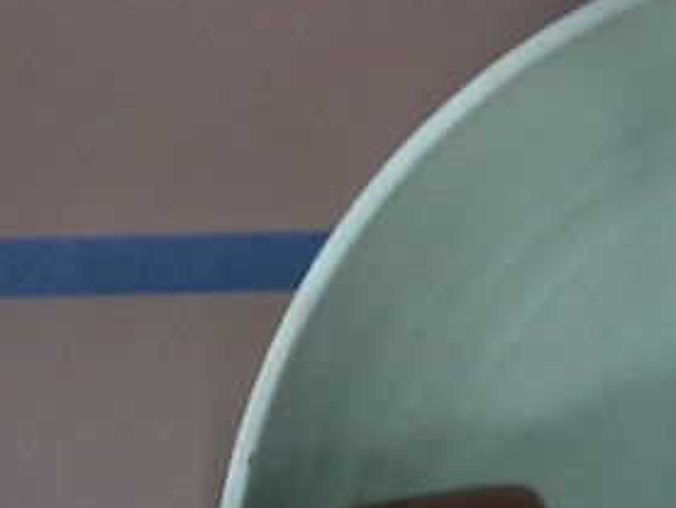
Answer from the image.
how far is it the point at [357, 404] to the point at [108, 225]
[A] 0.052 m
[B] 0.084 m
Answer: [A]
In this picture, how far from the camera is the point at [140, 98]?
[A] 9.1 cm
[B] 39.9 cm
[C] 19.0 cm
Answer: [C]
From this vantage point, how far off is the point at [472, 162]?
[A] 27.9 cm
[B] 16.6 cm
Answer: [B]
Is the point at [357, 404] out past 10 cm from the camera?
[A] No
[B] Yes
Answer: [B]
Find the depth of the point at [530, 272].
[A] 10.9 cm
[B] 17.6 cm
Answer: [B]
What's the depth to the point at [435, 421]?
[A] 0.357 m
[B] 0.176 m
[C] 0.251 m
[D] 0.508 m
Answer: [B]
